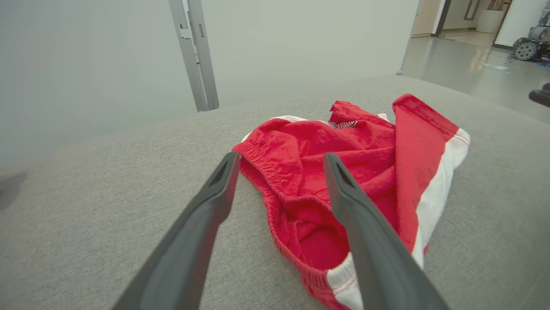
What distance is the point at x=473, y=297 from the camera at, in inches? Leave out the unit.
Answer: 6.4
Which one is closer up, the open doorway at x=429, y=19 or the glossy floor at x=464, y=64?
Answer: glossy floor
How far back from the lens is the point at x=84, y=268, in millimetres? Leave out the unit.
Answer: 169
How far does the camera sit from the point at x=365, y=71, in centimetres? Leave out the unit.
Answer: 95.4
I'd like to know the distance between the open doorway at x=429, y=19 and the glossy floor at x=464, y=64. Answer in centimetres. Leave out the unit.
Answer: 165.0
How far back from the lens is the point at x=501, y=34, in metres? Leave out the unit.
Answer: 2.763
